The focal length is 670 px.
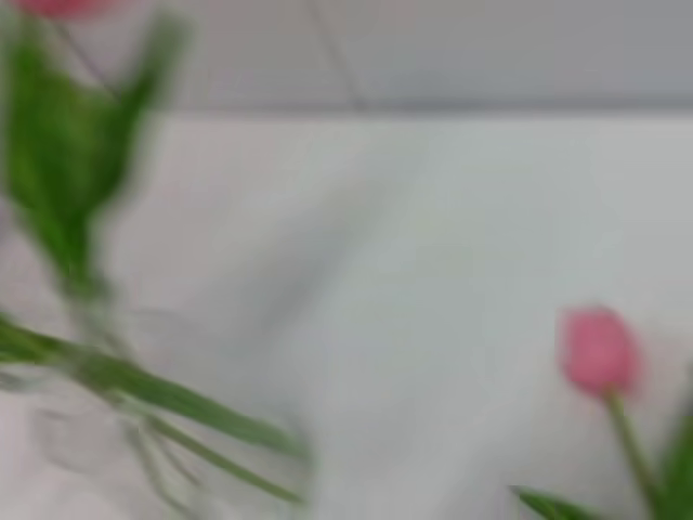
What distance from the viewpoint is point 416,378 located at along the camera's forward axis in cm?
41.9

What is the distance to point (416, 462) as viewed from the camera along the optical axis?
0.389 metres

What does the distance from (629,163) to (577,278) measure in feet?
0.305

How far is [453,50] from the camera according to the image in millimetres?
477

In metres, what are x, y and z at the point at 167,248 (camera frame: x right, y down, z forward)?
(-0.139, -0.004, 0.579)

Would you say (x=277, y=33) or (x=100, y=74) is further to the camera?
(x=100, y=74)

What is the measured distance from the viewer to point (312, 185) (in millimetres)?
564

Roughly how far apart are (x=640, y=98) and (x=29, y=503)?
518 mm

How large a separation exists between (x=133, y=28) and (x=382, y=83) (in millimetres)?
257

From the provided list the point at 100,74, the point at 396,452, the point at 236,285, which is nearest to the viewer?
the point at 396,452

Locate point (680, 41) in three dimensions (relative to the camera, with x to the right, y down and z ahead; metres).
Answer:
(0.208, -0.126, 0.401)

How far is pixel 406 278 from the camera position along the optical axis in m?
0.463

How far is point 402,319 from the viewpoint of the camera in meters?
0.447

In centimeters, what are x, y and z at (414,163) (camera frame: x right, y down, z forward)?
(6.6, -7.0, 51.8)

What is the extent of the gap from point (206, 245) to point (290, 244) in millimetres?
80

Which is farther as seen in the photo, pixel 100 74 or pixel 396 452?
pixel 100 74

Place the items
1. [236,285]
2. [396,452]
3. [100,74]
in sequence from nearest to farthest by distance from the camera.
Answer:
[396,452]
[236,285]
[100,74]

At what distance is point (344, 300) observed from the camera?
475 mm

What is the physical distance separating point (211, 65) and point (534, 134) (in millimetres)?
302

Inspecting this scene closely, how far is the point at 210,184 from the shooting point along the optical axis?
23.86 inches

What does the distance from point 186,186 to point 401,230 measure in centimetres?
22.9

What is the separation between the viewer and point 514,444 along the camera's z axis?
0.372 m
